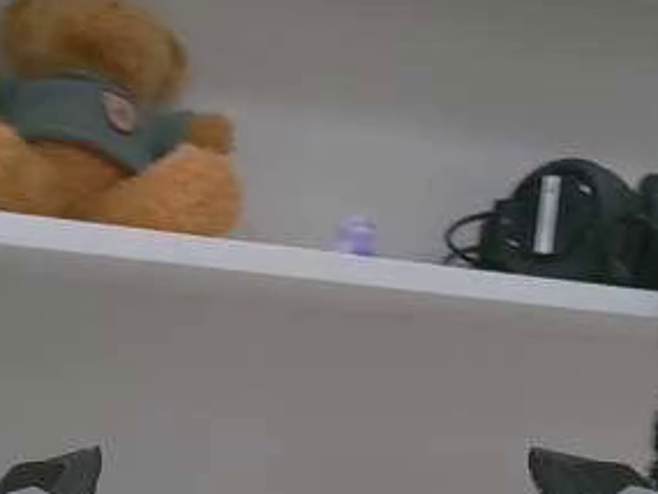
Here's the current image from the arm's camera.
Question: If I'm looking through this camera, how far away is pixel column 167, row 377? Report lengths in centimeters.
Answer: 74.7

Question: Tell me the distance from the viewpoint to pixel column 356, row 49. Report lengths in centimeters.
Answer: 83.7

Question: Compute the depth of pixel column 128, row 379 in camera coordinates. Report lengths in centimeters.
Answer: 73.7

Question: Quick one: depth of pixel column 162, row 171? Report lengths in centimeters.
Answer: 57.6

Question: 110 centimetres: is pixel column 275, row 250 farther than that from the camera? Reply YES or NO.
Answer: NO

Question: What's the depth of pixel column 582, row 379 in this frame? Report lengths in centimeters.
Answer: 86.8

Question: In this picture, how far from the camera is pixel column 280, row 128? Report lengths in centimeters.
Answer: 80.6

